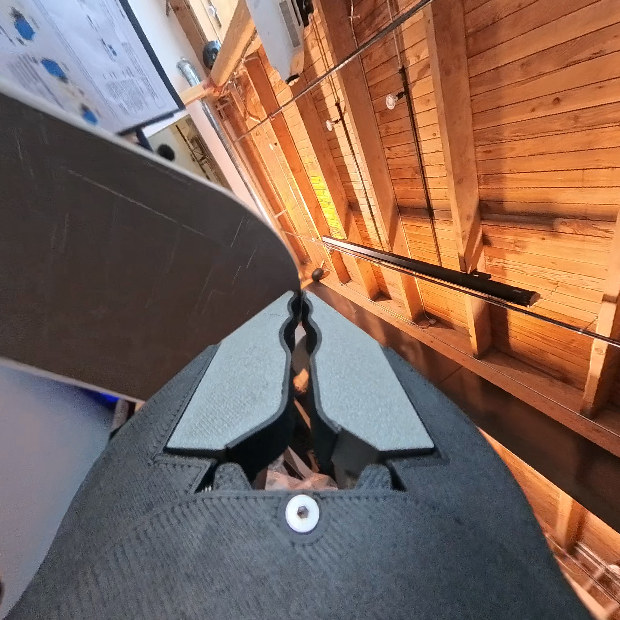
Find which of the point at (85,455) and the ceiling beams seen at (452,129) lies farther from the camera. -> The ceiling beams seen at (452,129)
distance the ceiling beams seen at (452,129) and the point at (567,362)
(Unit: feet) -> 9 feet
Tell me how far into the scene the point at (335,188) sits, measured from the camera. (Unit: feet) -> 16 feet
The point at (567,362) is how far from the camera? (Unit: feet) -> 10 feet
